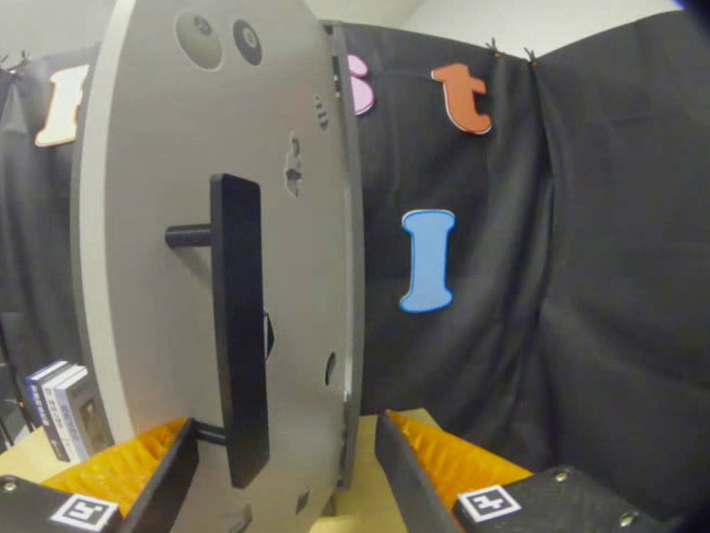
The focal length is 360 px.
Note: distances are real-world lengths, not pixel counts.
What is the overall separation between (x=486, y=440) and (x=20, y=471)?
4.700 feet

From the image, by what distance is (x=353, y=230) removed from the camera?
1.445ft

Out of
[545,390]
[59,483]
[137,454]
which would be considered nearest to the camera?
[59,483]

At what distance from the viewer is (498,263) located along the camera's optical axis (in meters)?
0.994

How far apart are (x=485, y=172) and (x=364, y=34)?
1.934 ft

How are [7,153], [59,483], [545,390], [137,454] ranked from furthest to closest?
1. [545,390]
2. [7,153]
3. [137,454]
4. [59,483]

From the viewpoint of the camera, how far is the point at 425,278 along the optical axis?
3.193 feet

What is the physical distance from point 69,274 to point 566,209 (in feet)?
4.701

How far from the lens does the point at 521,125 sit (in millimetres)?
974

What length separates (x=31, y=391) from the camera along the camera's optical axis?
1.521ft

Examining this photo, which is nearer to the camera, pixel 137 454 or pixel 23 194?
pixel 137 454

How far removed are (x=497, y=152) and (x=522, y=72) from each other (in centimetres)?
40.8

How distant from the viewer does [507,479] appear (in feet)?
0.294

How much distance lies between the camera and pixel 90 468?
75mm

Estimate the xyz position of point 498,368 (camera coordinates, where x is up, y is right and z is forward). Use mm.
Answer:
(-364, 479, 1060)

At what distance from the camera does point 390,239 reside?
37.15 inches

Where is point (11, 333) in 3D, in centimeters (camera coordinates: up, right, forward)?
(-20.6, -93.7, 63.5)

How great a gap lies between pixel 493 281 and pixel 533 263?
0.530 ft

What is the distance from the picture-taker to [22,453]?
449mm

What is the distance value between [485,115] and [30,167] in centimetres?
134.5

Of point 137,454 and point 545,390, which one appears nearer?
point 137,454

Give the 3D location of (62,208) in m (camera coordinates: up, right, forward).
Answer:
(0.191, -0.751, 0.701)

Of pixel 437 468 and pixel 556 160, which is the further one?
pixel 556 160
